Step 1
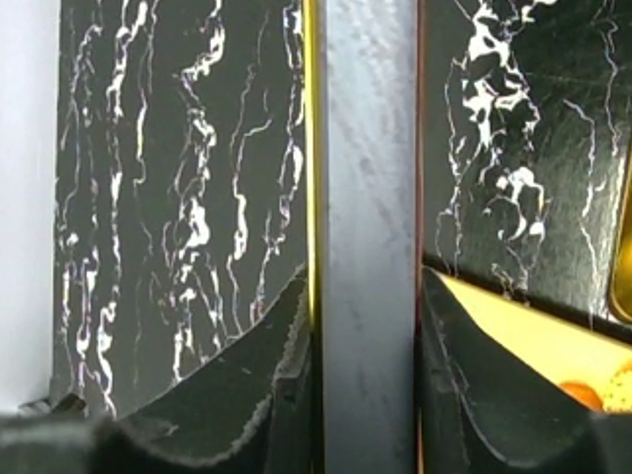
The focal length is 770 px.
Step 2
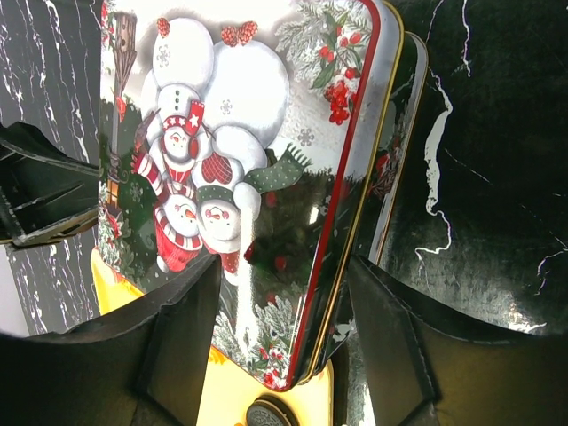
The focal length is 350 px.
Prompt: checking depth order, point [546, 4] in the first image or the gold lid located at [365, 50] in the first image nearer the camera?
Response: The gold lid located at [365, 50] in the first image.

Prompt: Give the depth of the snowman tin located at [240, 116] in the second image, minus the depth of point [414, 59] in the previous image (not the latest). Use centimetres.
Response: 4.1 cm.

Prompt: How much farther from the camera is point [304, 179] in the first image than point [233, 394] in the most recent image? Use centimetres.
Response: 25.5 cm.

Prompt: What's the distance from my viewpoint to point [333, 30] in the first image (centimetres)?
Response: ~9.7 cm.

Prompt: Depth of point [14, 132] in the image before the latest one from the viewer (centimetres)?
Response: ~83.1 cm.

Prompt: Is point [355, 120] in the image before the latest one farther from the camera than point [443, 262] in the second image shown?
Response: Nope.

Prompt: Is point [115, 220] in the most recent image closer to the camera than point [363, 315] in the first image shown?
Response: Nope.

